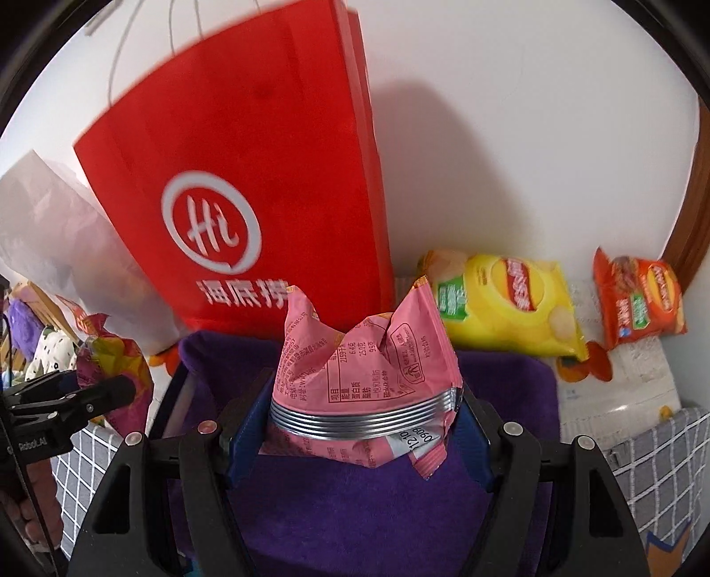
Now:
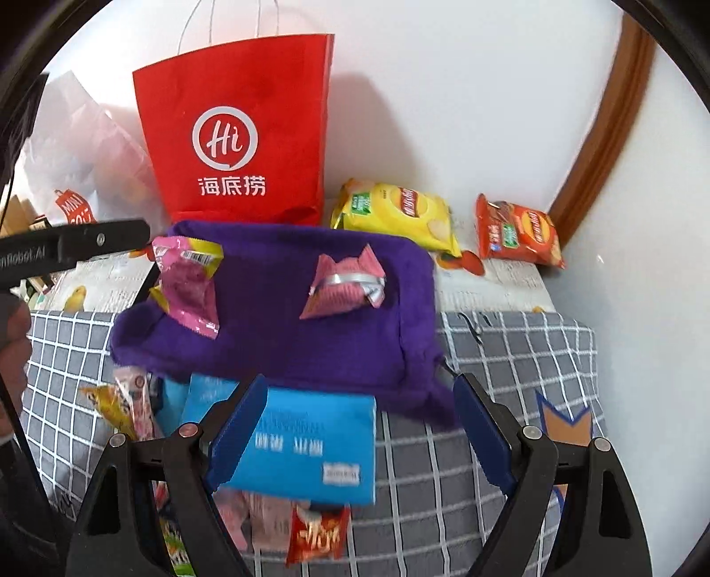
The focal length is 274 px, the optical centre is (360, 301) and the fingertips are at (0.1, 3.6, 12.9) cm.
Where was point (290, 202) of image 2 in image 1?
[338, 314]
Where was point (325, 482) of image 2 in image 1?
out of view
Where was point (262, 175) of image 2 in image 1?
[284, 278]
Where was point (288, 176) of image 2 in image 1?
[326, 279]
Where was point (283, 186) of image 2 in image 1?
[320, 292]
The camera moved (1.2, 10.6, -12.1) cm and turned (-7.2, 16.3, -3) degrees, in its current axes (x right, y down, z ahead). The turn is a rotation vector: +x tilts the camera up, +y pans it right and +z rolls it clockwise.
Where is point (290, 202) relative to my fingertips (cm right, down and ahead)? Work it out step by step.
In image 1: (338, 314)
Lens distortion: too large to triangulate
Depth ≈ 31.5 cm
Right of the camera ≈ -8.6 cm
Down from the camera ≈ -12.3 cm
From the fingertips = (right, down, depth) − fingertips = (-8.6, -12.3, 31.5) − (0.1, 3.6, 12.9) = (-8.7, -15.9, 18.6) cm
Between the fingers? no
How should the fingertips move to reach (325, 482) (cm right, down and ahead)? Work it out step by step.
In image 1: out of view, so can't triangulate
Depth ≈ 16.0 cm
Right of the camera ≈ -2.4 cm
Down from the camera ≈ 12.6 cm
From the fingertips = (right, down, depth) − fingertips = (-2.4, 12.6, 16.0) − (0.1, 3.6, 12.9) = (-2.5, 9.0, 3.1) cm
Between the fingers? no
